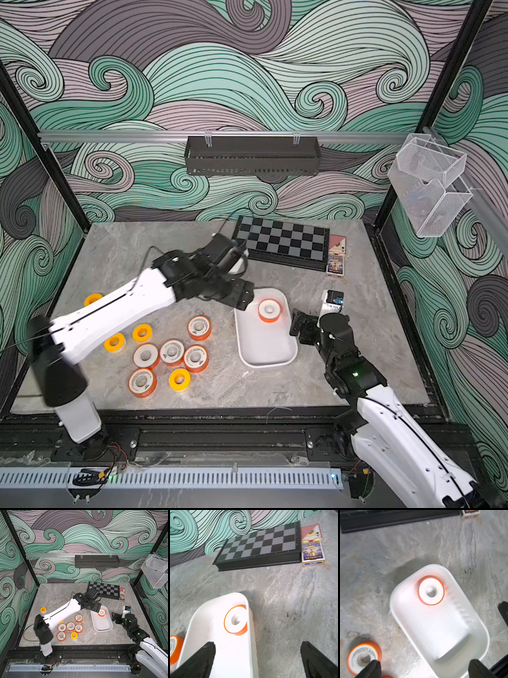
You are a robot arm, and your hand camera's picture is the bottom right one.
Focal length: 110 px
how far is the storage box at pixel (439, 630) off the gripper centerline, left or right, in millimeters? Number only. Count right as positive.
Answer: 42
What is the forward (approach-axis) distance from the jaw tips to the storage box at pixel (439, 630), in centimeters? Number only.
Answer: 18.3
